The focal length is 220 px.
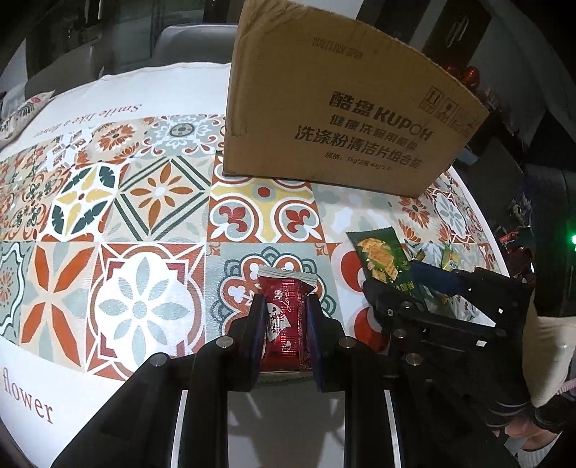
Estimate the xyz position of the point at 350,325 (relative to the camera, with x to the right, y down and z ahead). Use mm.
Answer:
(47, 58, 145)

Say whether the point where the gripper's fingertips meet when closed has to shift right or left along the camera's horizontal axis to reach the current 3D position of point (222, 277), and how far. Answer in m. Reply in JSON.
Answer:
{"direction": "left", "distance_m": 0.041}

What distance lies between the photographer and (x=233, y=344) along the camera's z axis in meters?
0.08

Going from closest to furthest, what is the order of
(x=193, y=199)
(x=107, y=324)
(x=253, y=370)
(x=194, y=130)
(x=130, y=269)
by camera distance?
(x=253, y=370)
(x=107, y=324)
(x=130, y=269)
(x=193, y=199)
(x=194, y=130)

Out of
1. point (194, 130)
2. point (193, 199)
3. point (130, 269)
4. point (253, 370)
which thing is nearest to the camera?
point (253, 370)

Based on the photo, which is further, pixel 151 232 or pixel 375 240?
pixel 375 240

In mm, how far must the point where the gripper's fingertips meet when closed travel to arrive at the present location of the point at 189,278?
64

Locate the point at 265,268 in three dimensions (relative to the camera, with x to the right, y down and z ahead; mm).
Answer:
(-12, 15, 135)

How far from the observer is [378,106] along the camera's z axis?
0.425ft

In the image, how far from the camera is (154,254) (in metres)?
0.14

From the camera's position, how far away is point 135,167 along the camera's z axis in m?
0.17

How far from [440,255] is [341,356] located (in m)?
0.21

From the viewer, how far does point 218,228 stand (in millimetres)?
160

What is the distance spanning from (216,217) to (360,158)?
13.3 centimetres

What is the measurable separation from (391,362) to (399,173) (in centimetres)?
19.3

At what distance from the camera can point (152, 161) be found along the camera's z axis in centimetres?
17.9

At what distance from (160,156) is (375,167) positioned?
0.698ft

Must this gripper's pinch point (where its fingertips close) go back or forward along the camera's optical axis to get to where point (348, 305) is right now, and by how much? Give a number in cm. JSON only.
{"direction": "forward", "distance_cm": 2.2}

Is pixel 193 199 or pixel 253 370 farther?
pixel 193 199

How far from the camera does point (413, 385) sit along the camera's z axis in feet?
0.17

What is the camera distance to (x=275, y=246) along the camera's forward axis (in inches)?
6.43

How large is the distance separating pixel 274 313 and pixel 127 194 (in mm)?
160

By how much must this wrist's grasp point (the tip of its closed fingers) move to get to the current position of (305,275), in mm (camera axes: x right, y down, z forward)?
(13, -16, 7)

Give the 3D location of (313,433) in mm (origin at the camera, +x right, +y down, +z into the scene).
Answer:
(18, 120, 101)

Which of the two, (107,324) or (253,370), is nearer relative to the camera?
(253,370)

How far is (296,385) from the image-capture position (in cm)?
11.8

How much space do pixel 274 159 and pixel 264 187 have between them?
2.7 cm
